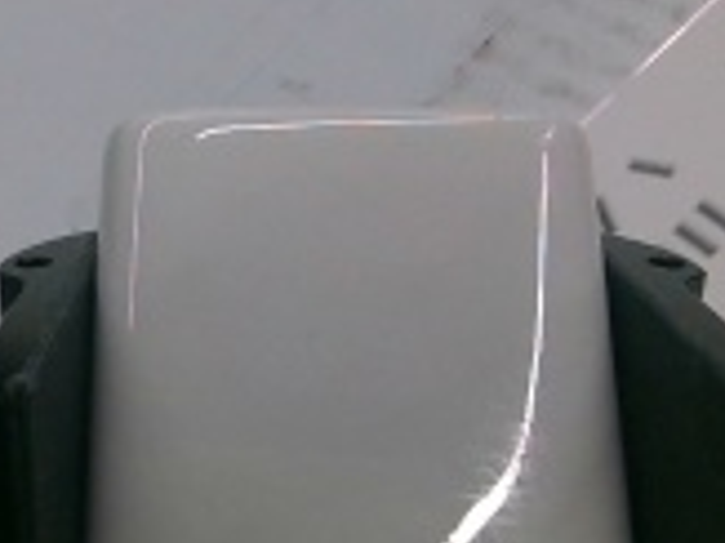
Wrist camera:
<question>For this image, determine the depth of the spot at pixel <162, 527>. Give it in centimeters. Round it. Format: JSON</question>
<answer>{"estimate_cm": 7}</answer>
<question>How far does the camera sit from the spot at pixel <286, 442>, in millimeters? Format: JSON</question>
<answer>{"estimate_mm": 73}</answer>
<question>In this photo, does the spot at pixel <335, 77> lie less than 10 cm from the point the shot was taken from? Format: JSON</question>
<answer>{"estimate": false}</answer>
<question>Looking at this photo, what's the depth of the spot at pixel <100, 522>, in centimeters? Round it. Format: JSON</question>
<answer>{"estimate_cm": 7}</answer>
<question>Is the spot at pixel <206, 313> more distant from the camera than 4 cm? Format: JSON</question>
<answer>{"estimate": true}</answer>
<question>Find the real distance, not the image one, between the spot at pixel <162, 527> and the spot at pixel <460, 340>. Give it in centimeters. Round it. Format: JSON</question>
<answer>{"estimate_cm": 3}</answer>
